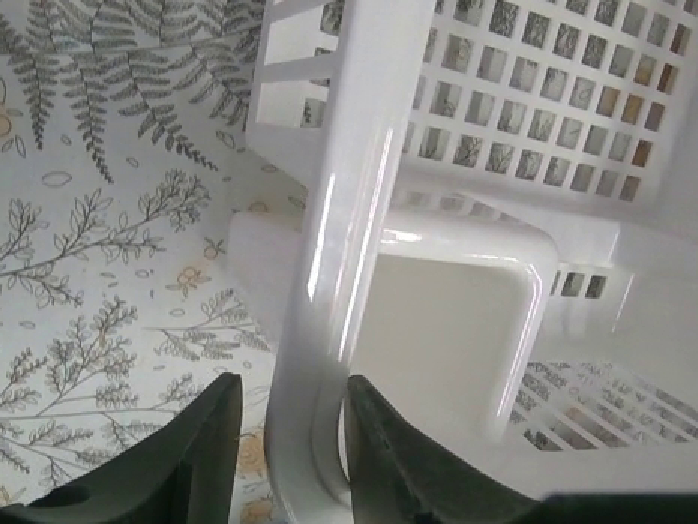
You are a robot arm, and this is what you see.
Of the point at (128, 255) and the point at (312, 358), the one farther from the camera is the point at (128, 255).
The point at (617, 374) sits 358 millimetres from the camera.
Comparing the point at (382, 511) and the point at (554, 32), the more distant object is the point at (554, 32).
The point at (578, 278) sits 341 millimetres from the camera.
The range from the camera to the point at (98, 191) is 226 millimetres.
